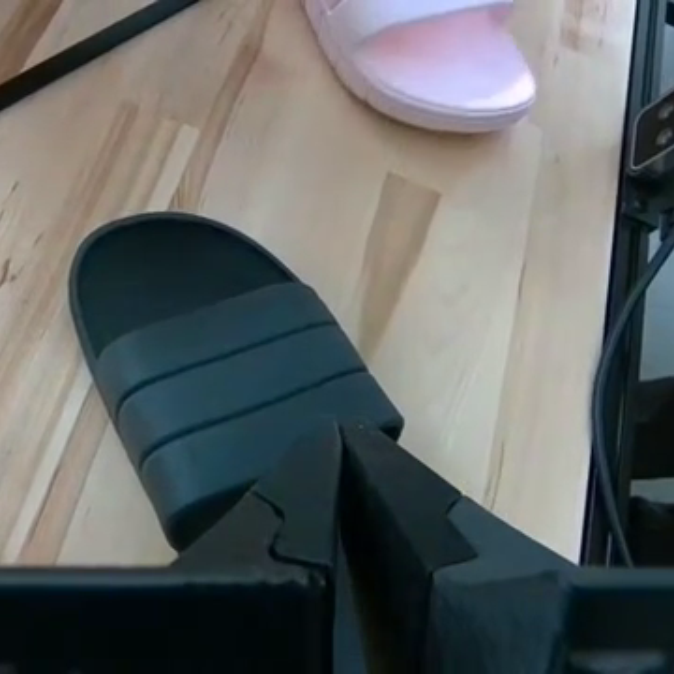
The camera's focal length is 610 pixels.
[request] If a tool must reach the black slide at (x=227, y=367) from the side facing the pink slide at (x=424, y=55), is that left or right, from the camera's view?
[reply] right
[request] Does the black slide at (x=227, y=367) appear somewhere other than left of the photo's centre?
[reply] no
